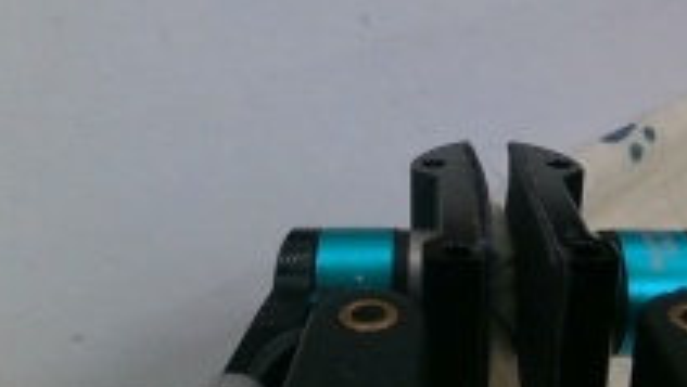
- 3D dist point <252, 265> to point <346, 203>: 0.027 m
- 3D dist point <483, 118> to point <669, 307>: 0.122 m
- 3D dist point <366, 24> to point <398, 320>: 0.143 m
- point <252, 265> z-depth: 0.153 m
